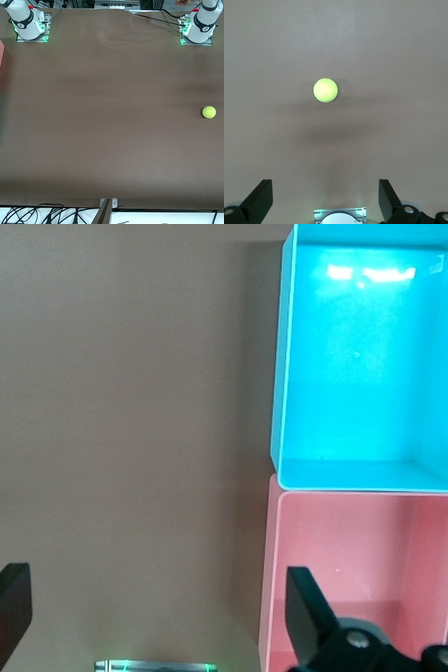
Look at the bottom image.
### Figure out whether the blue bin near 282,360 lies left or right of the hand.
right

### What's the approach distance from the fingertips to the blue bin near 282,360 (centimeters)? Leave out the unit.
38.3

